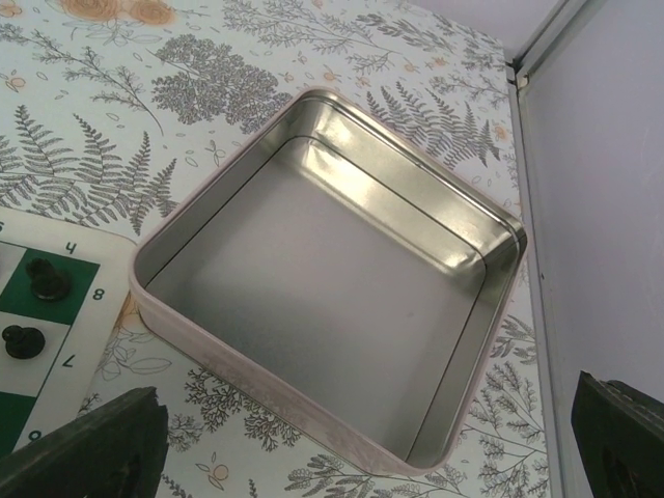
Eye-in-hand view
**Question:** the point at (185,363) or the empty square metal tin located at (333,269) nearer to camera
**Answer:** Looks like the point at (185,363).

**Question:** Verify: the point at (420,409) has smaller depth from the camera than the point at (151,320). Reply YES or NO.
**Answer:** NO

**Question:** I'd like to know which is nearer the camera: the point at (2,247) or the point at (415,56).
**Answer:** Closer: the point at (2,247)

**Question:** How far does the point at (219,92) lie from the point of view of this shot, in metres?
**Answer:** Roughly 0.345 m from the viewpoint.

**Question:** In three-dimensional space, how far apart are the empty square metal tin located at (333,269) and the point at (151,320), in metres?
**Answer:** It's about 0.118 m.

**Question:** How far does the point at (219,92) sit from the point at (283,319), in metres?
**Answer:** Looks like 0.183 m.

